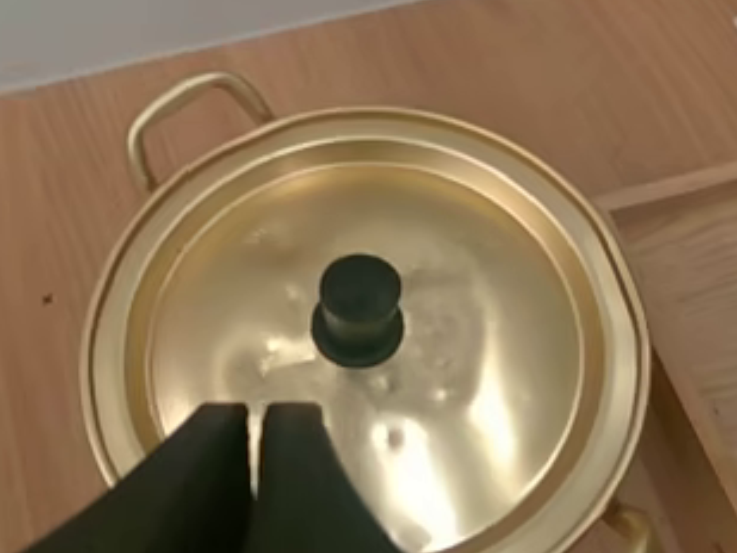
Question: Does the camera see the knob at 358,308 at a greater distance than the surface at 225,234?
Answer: No.

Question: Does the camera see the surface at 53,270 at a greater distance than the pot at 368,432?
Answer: Yes.

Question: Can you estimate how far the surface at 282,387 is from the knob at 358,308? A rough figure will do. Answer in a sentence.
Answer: Taking depth into account, the knob at 358,308 and the surface at 282,387 are 4 centimetres apart.

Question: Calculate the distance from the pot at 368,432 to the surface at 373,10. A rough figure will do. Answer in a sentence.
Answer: As the crow flies, the pot at 368,432 to the surface at 373,10 is 25 centimetres.

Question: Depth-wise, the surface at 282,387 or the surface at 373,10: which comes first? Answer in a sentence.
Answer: For the surface at 282,387 versus the surface at 373,10, closer to the camera is the surface at 282,387.

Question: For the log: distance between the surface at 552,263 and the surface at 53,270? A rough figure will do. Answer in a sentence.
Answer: In the real scene, the surface at 552,263 and the surface at 53,270 are separated by 21 centimetres, point to point.

